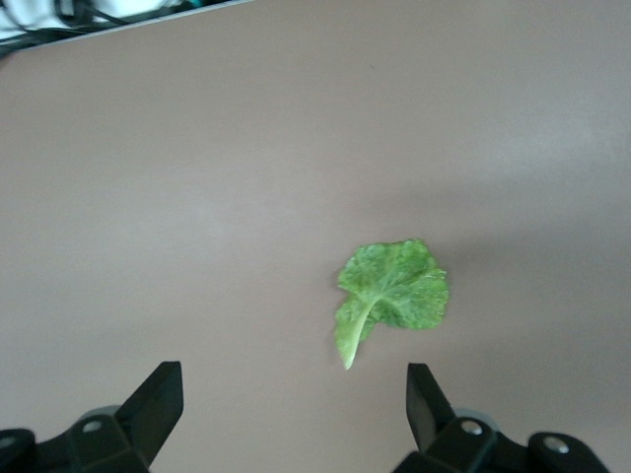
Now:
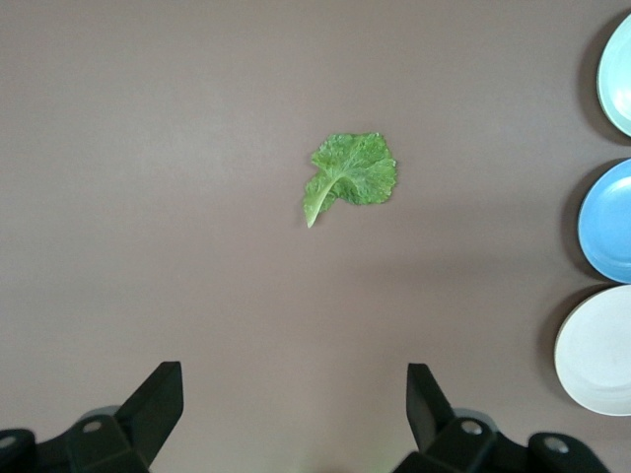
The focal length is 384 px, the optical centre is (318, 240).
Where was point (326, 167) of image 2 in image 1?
[358, 289]
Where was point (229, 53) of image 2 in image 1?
[221, 167]
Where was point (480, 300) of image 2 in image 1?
[583, 430]
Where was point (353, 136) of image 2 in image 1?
[386, 246]
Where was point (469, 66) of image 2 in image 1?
[520, 141]
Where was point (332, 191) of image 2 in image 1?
[370, 317]
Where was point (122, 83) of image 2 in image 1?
[99, 218]
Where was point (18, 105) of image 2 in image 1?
out of view
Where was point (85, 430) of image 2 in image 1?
on the gripper
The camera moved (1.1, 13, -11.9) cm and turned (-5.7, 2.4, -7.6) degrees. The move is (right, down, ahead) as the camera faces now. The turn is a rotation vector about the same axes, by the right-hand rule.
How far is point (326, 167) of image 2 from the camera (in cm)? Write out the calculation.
In image 1: (358, 289)
Lens distortion: small
Without the rotation = (358, 289) rotated by (5.7, -2.4, 7.6) degrees = (337, 254)
Parallax in y = 254 − 167 = 87 px
Pixels from centre = 254 − 240 = 14 px
Depth = (focal length × move down − pixels from centre × move ahead) / parallax = (384 × 13 − 14 × (-11.9)) / 87 = (4992 − (-166.6)) / 87 = 5158.6 / 87 = 59.3 cm
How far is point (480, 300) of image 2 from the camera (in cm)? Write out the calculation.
In image 1: (583, 430)
Lens distortion: small
Without the rotation = (583, 430) rotated by (5.7, -2.4, 7.6) degrees = (526, 410)
Parallax in y = 410 − 300 = 110 px
Pixels from centre = 410 − 240 = 170 px
Depth = (focal length × move down − pixels from centre × move ahead) / parallax = (384 × 13 − 170 × (-11.9)) / 110 = (4992 − (-2023)) / 110 = 7015 / 110 = 63.8 cm
